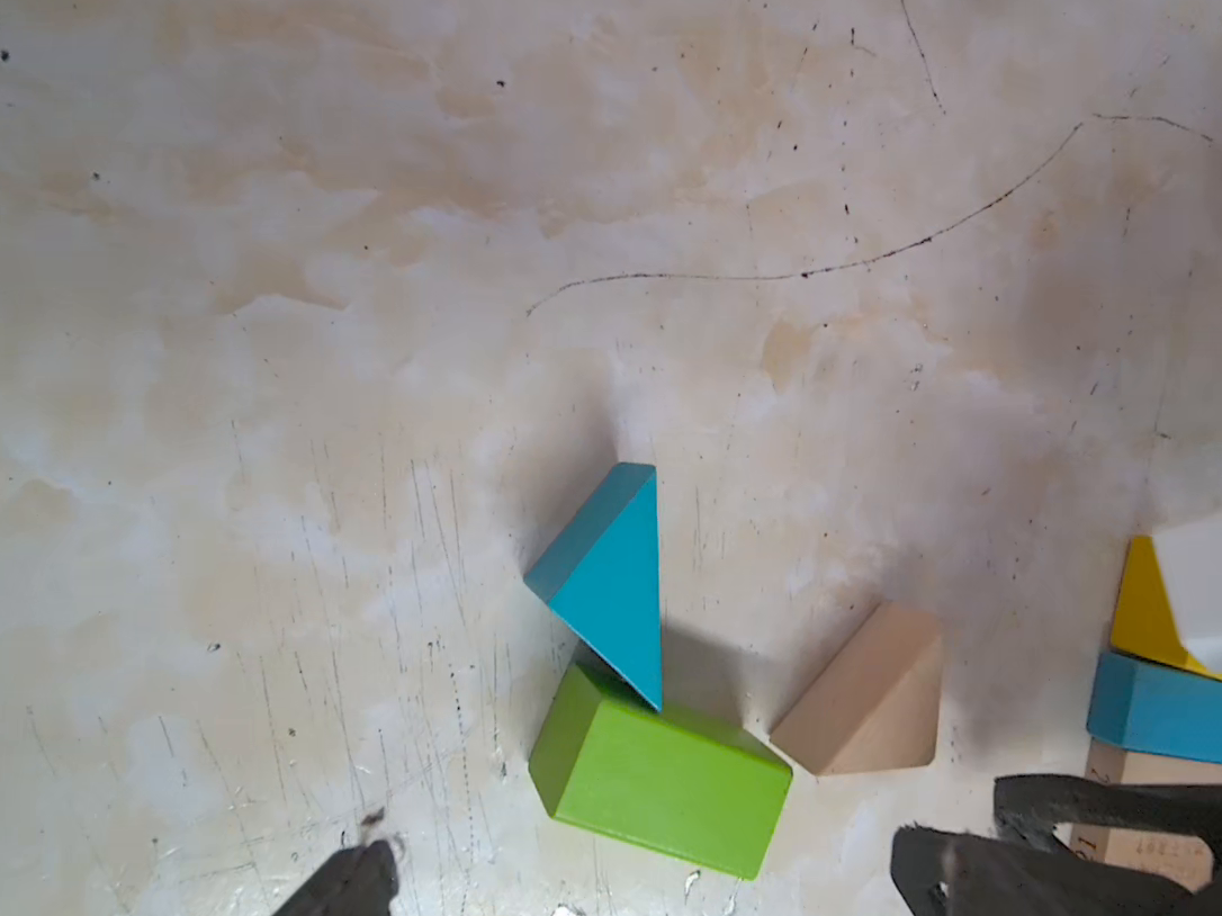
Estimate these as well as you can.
Question: I need the width of the wood block located at (862, 721).
Options: 3.0 cm | 1.8 cm | 1.1 cm | 4.9 cm
Answer: 4.9 cm

Question: How far into the scene is the wood block located at (862, 721), counting from the camera?
Options: 35.1 cm | 95.5 cm | 21.3 cm | 57.9 cm
Answer: 21.3 cm

